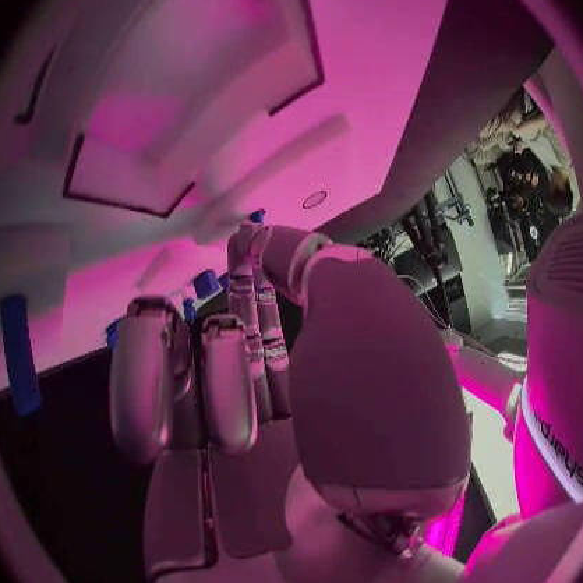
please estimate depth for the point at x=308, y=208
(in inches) 6.6 inches
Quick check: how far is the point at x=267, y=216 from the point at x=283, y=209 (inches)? 0.6 inches
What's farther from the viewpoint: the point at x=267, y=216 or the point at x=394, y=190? the point at x=394, y=190
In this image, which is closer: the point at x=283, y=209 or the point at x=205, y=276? the point at x=283, y=209
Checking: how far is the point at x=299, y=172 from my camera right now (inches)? 4.4 inches
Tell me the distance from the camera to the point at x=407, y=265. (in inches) 49.2 inches
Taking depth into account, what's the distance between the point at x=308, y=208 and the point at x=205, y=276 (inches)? 4.3 inches
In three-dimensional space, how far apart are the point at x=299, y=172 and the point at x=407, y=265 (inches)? 56.5 inches
